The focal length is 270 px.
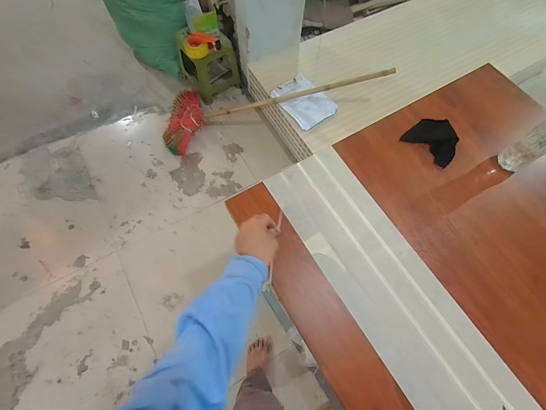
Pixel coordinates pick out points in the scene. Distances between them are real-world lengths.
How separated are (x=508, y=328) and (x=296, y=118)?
3.792 ft

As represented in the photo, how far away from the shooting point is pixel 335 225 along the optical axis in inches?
23.36

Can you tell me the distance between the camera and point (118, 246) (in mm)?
1383

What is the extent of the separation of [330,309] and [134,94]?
6.020 feet

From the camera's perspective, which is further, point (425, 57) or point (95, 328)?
point (425, 57)

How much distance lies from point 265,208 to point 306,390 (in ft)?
3.34

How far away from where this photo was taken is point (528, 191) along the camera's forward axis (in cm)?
64.1

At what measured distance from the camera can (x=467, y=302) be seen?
541 millimetres

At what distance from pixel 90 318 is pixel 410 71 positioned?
2168 millimetres

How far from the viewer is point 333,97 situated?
1491 millimetres

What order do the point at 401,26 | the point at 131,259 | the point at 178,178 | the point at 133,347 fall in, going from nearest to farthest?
the point at 133,347 → the point at 131,259 → the point at 178,178 → the point at 401,26

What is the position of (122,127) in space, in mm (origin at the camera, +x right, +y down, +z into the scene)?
(-922, -471, 1653)

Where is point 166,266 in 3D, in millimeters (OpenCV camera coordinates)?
(-528, 304, 1342)

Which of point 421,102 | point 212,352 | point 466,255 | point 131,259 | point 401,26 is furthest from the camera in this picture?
point 401,26

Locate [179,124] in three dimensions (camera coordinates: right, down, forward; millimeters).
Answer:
(-548, -467, 1579)

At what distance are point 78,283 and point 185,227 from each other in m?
0.56

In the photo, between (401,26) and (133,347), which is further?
(401,26)

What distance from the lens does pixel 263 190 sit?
0.62 m

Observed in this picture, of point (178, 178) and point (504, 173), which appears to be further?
point (178, 178)

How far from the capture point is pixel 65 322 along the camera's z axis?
1233 mm

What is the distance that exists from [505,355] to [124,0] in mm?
2161

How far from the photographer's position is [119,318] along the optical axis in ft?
4.06

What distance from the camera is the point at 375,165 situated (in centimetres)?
64.7
